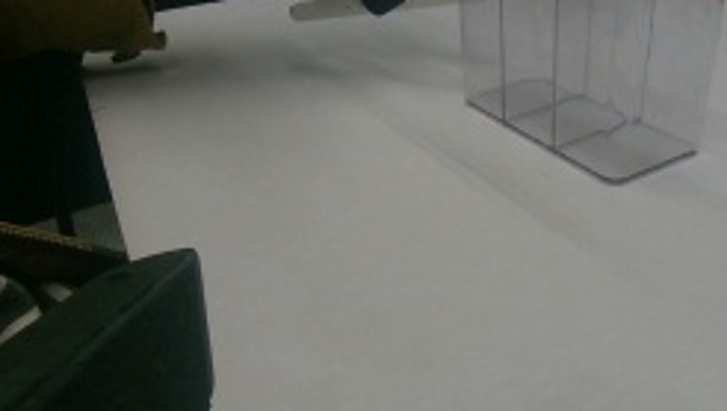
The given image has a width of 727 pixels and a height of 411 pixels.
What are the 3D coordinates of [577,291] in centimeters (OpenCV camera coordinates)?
(7.5, 3.0, 21.8)

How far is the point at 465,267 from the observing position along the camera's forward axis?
23.6cm

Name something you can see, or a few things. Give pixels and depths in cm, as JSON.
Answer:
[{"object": "stick", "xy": [335, 7], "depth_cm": 53.1}]

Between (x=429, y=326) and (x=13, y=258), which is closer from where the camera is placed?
(x=429, y=326)

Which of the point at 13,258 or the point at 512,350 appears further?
the point at 13,258

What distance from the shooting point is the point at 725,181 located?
0.883 feet

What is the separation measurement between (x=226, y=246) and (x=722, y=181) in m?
0.22

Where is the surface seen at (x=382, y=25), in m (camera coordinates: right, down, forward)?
(0.017, -0.142, 0.514)

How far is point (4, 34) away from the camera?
0.42 meters

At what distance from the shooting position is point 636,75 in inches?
10.19

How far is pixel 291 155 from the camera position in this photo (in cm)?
32.9

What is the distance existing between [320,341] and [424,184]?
106 millimetres

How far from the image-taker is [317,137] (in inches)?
13.58

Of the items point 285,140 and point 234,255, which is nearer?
point 234,255

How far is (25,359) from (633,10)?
0.797ft

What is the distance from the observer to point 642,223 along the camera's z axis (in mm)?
248

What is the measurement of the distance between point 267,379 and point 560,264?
0.11 meters

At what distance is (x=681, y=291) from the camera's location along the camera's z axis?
0.692 feet
